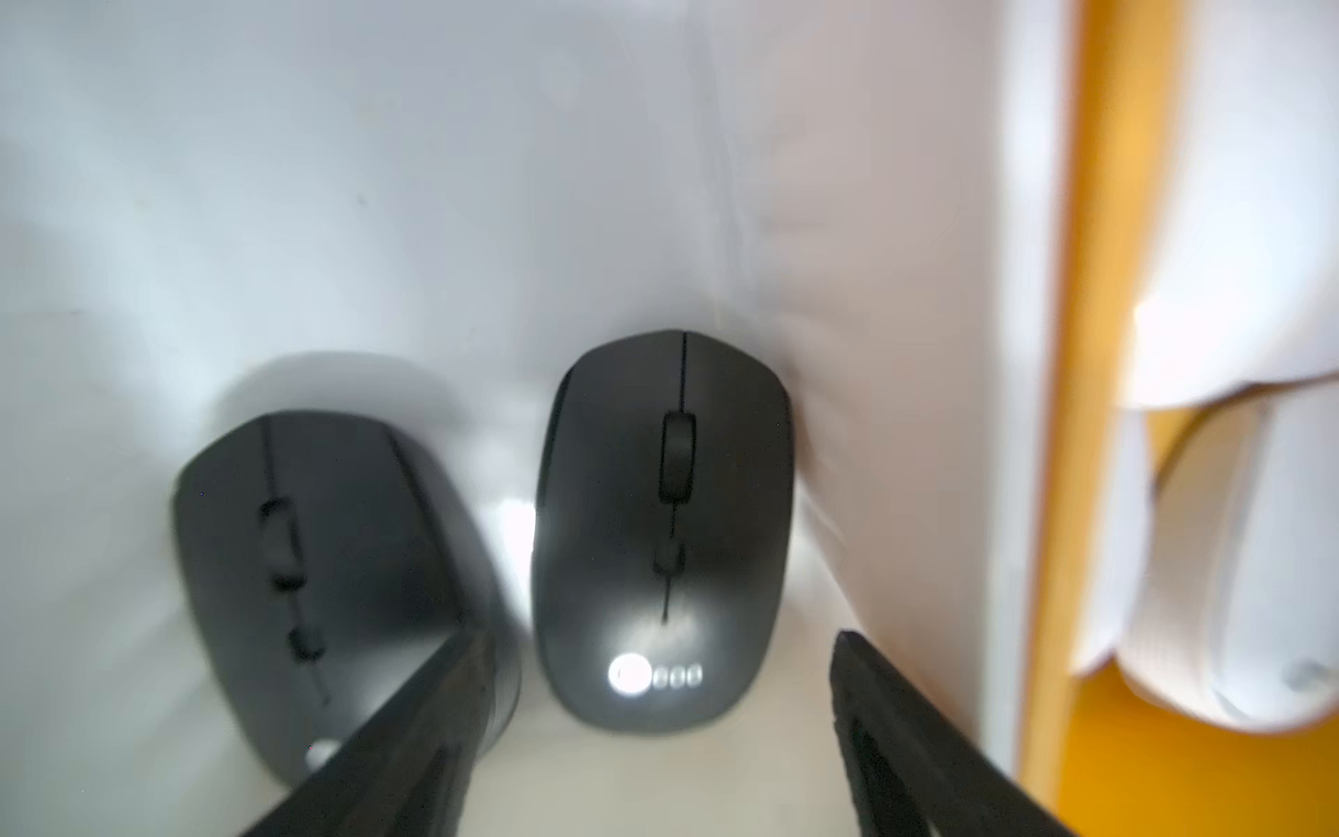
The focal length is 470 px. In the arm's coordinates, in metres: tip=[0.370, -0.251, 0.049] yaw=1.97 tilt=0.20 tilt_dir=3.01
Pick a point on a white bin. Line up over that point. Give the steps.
White bin: at (436, 181)
Where the gripper would land: (660, 645)
Gap right in the image ≈ -0.044 m
Gap up in the image ≈ 0.089 m
Image right, in the arm's axes = (cos(yaw), sin(yaw)) = (cos(1.97), sin(1.97)) = (-0.389, 0.921)
Image up, in the arm's axes = (-sin(yaw), cos(yaw)) = (-0.921, -0.389)
Move = gap right × image right + gap up × image up = -0.044 × (-0.389, 0.921) + 0.089 × (-0.921, -0.389) = (-0.065, -0.075) m
Goal = tip + move = (0.370, -0.251) + (-0.065, -0.075) = (0.305, -0.326) m
Length of the move = √((-0.065)² + (-0.075)²) = 0.099 m
Lined up to begin with (within 0.02 m)? 0.099 ≥ 0.02, so no
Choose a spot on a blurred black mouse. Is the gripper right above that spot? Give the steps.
Blurred black mouse: at (327, 579)
Where the gripper would land: (660, 645)
Gap right in the image ≈ -0.072 m
Gap up in the image ≈ 0.013 m
Image right, in the arm's axes = (cos(yaw), sin(yaw)) = (cos(1.97), sin(1.97)) = (-0.389, 0.921)
Image up, in the arm's axes = (-sin(yaw), cos(yaw)) = (-0.921, -0.389)
Move = gap right × image right + gap up × image up = -0.072 × (-0.389, 0.921) + 0.013 × (-0.921, -0.389) = (0.016, -0.071) m
Goal = tip + move = (0.370, -0.251) + (0.016, -0.071) = (0.386, -0.322) m
Length of the move = √(0.016² + (-0.071)²) = 0.073 m
Lined up (within 0.02 m)? 0.073 ≥ 0.02, so no
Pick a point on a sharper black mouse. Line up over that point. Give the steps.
Sharper black mouse: at (662, 528)
Where the gripper would land: (660, 645)
Gap right in the image ≈ 0.001 m
Gap up in the image ≈ 0.025 m
Image right, in the arm's axes = (cos(yaw), sin(yaw)) = (cos(1.97), sin(1.97)) = (-0.389, 0.921)
Image up, in the arm's axes = (-sin(yaw), cos(yaw)) = (-0.921, -0.389)
Move = gap right × image right + gap up × image up = 0.001 × (-0.389, 0.921) + 0.025 × (-0.921, -0.389) = (-0.023, -0.009) m
Goal = tip + move = (0.370, -0.251) + (-0.023, -0.009) = (0.347, -0.260) m
Length of the move = √((-0.023)² + (-0.009)²) = 0.025 m
Lined up to begin with (within 0.02 m)? 0.025 ≥ 0.02, so no
